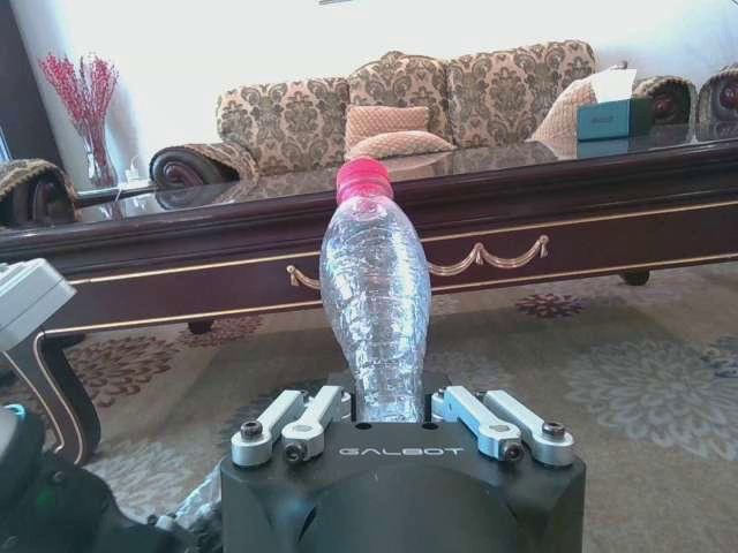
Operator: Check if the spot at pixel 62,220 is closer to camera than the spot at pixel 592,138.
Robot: yep
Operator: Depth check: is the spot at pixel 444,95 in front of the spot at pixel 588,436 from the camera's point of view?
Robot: nope
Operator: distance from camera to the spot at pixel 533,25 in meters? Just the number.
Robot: 2.57
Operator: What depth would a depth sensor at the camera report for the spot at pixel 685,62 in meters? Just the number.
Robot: 2.58
